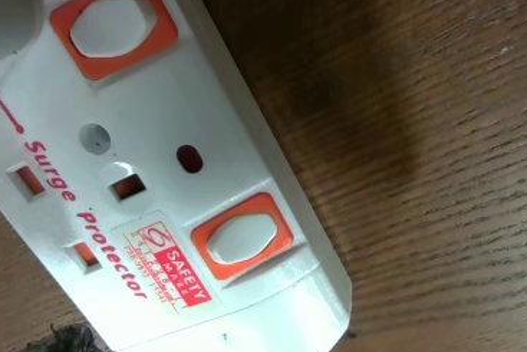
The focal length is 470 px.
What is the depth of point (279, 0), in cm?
11.4
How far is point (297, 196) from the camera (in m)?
0.122
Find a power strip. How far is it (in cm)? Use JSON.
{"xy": [105, 131], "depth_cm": 10.3}
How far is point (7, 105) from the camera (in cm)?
10.2
